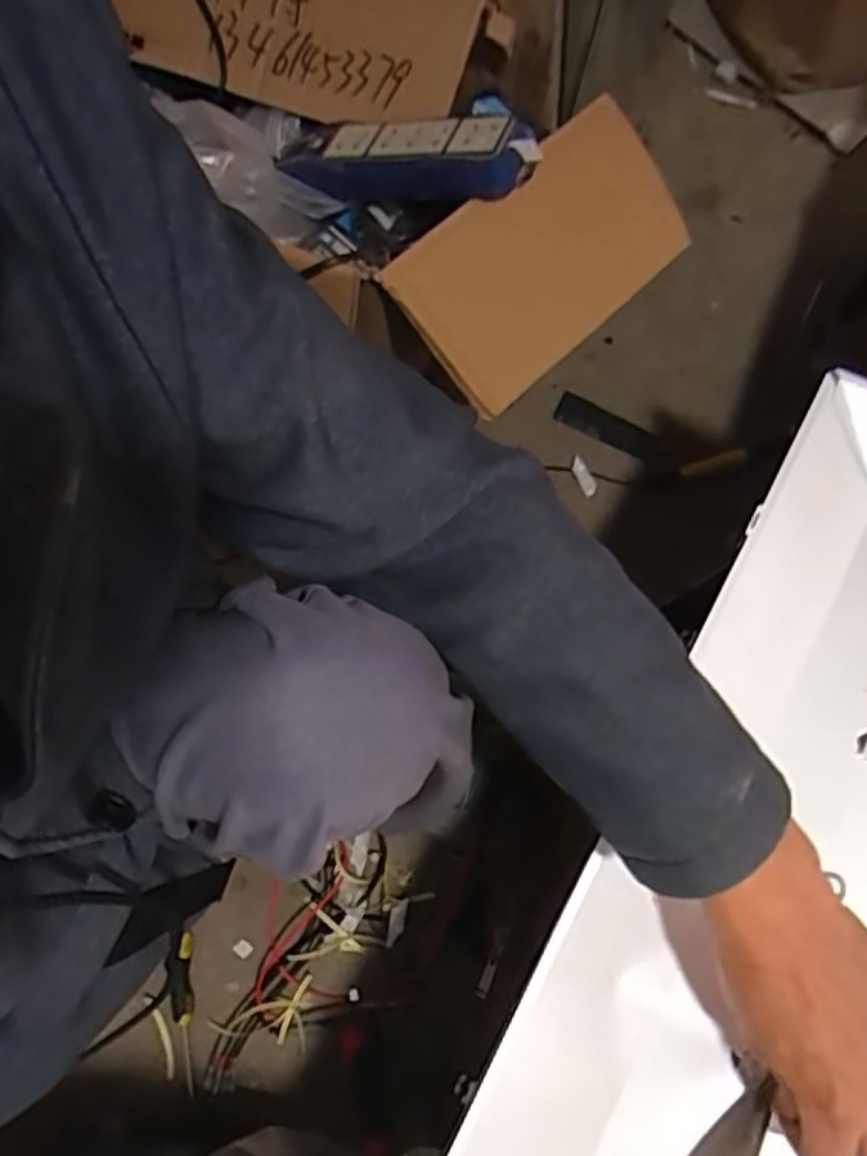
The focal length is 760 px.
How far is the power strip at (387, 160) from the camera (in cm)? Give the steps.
Edges: (285, 172), (520, 155)
Actual size ≈ 17.6 cm
Size in the image = √((520 − 285)² + (172 − 155)²) = 236 px
Distance = focal length × actual size / size in the image = 760 × 17.6 / 236 = 56.7 cm
